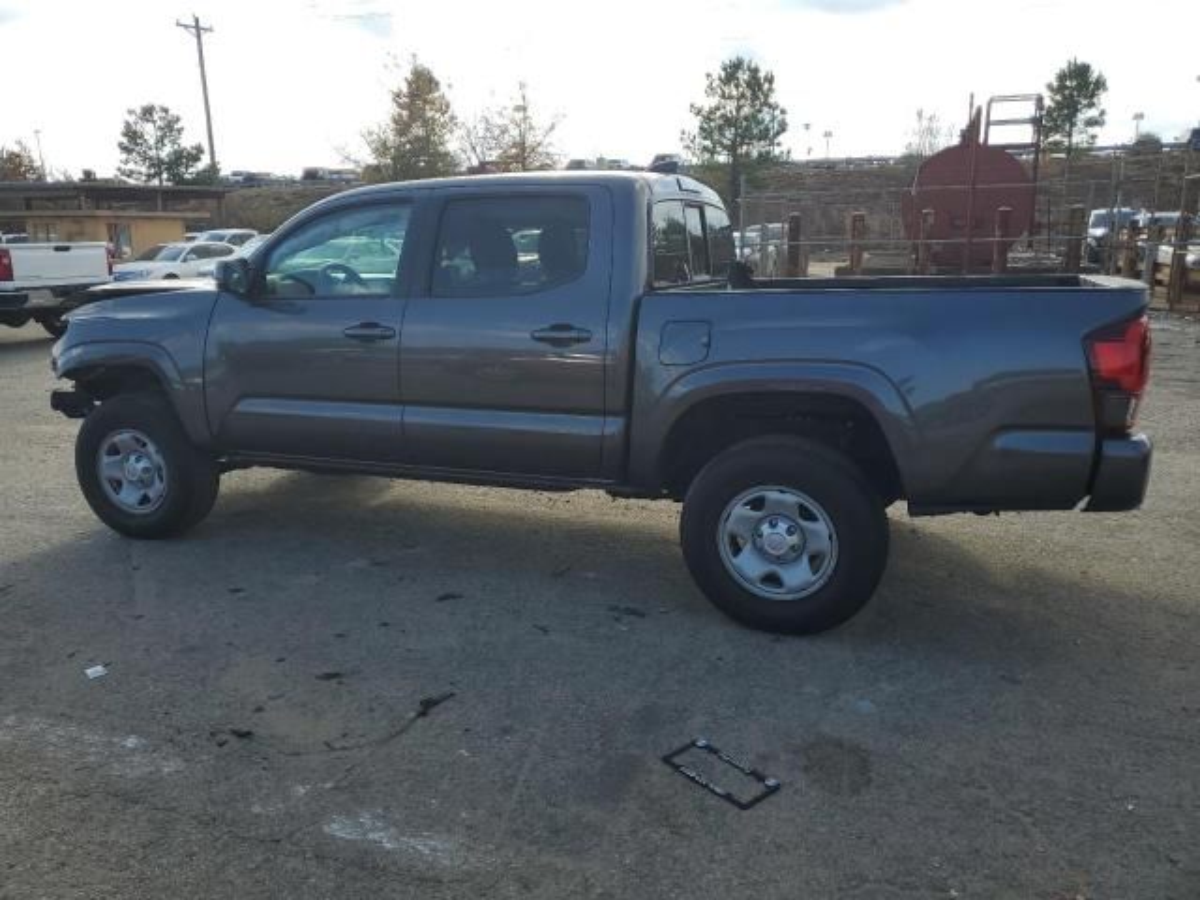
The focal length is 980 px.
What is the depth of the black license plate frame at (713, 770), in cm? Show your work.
Endpoints: (674, 748), (766, 799)
Physical size ≈ 34.0 cm
Size in pixels = √((766 − 674)² + (799 − 748)²) = 105 px
Distance = focal length × physical size ÷ size in pixels = 980 × 34.0 ÷ 105 = 317.3 cm
